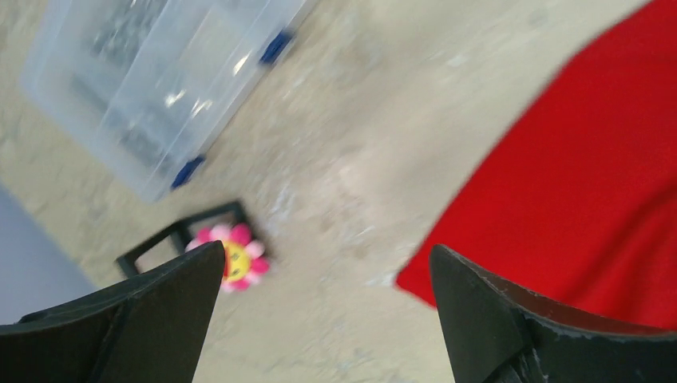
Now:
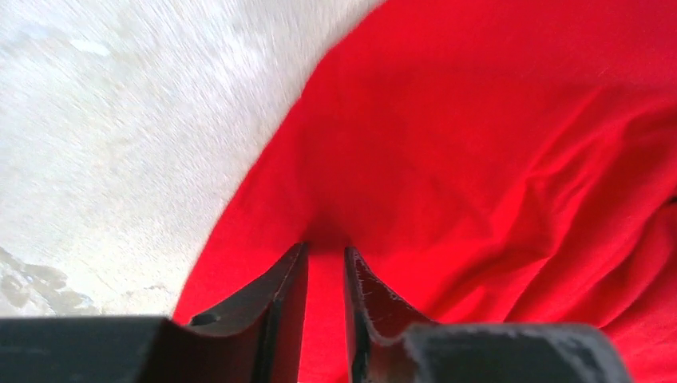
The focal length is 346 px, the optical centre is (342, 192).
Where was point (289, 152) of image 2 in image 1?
[542, 110]
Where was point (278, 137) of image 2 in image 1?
[536, 102]
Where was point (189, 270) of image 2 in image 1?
[449, 201]
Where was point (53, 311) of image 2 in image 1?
[341, 239]
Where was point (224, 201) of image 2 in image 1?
[491, 146]
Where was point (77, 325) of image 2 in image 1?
on the gripper
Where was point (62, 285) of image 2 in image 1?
[361, 213]
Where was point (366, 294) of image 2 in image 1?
on the gripper
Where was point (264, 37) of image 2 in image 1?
[541, 51]
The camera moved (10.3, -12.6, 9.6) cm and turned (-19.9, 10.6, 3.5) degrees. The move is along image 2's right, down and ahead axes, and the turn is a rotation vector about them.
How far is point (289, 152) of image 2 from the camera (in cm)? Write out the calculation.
Match in image 1: (542, 110)
Lens distortion: small
Corrected for the turn = (542, 110) rotated by (19.9, -10.6, -3.5) degrees = (478, -32)
Parallax in x = 478 - 289 = 189 px
Pixels from centre = 478 - 342 = 136 px
Depth = (focal length * move right - pixels from centre * move ahead) / parallax = (346 * 10.3 - 136 * 9.6) / 189 = (3563.8 - 1305.6) / 189 = 2258.2 / 189 = 11.9 cm
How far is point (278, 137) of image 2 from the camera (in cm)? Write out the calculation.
Match in image 1: (536, 102)
Lens distortion: small
Corrected for the turn = (536, 102) rotated by (19.9, -10.6, -3.5) degrees = (473, -42)
Parallax in x = 473 - 278 = 195 px
Pixels from centre = 473 - 342 = 131 px
Depth = (focal length * move right - pixels from centre * move ahead) / parallax = (346 * 10.3 - 131 * 9.6) / 195 = (3563.8 - 1257.6) / 195 = 2306.2 / 195 = 11.8 cm
